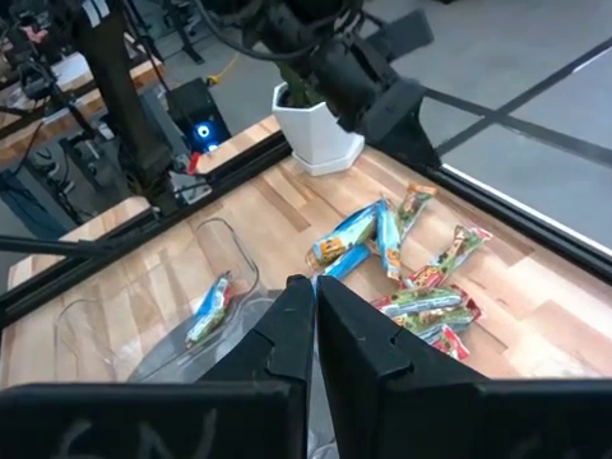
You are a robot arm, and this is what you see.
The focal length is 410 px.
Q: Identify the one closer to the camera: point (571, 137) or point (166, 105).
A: point (571, 137)
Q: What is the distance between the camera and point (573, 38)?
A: 235.4 cm
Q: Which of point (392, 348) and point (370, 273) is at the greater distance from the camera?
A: point (370, 273)
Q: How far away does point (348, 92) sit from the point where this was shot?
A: 36.9 cm
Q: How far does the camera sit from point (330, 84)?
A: 36.9 cm
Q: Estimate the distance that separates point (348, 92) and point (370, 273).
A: 26.0 cm
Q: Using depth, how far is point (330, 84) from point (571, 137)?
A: 185.7 cm
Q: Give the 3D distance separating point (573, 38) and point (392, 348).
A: 291.4 cm
